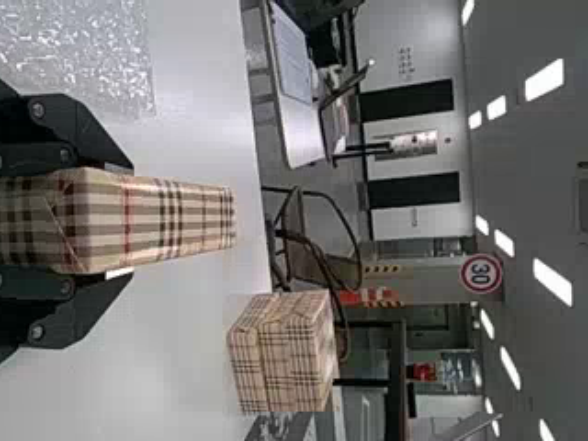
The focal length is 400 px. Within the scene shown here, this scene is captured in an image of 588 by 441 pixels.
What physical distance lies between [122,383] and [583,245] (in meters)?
4.617

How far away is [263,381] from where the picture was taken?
436 millimetres

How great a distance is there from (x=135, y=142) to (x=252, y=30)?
2.749 meters

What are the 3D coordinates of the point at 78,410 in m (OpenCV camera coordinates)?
(-0.129, 0.114, 0.236)

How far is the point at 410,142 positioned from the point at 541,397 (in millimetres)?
4868

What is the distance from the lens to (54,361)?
22.3 cm

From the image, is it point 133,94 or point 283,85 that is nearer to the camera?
point 133,94

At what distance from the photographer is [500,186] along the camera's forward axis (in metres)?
6.462

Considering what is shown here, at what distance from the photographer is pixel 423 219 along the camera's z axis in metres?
8.340

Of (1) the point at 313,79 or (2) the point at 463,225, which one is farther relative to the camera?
(2) the point at 463,225

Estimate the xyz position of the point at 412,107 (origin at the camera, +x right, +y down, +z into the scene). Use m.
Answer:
(2.359, -2.253, 7.921)

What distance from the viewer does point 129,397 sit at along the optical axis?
28.0 centimetres

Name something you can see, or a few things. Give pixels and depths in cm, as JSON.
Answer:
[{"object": "plaid box", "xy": [147, 221], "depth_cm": 14.3}]

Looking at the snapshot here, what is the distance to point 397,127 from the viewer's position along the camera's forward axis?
8.062 m

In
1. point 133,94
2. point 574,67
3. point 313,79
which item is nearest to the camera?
point 133,94

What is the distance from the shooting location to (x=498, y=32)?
5969 mm

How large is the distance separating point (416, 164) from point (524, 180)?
290.6 cm

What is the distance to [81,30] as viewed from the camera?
233 mm
